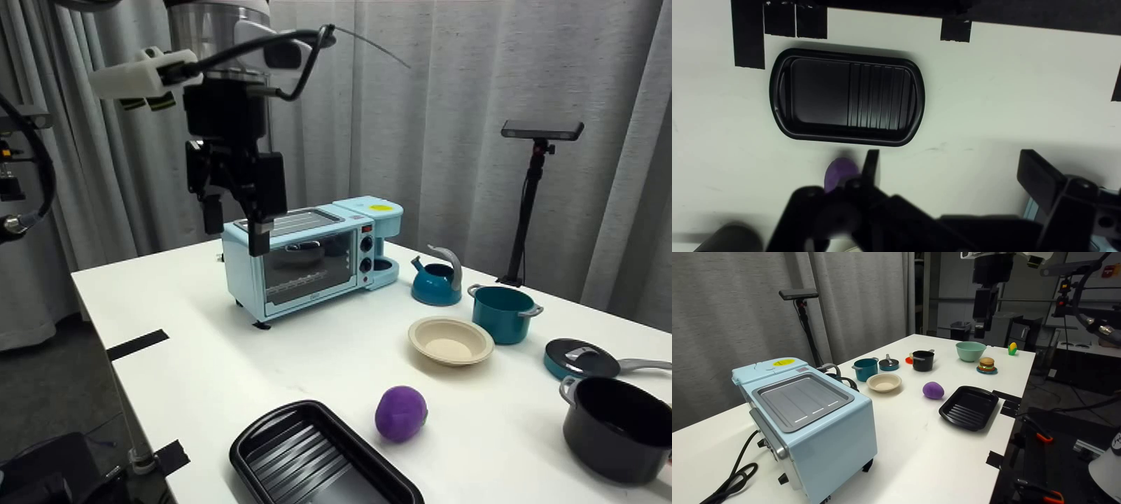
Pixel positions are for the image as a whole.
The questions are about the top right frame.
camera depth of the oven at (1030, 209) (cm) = 49.3
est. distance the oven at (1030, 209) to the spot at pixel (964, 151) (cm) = 16.8
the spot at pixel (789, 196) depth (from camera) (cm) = 51.3
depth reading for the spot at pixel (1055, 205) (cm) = 9.4
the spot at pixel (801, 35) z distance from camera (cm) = 42.4
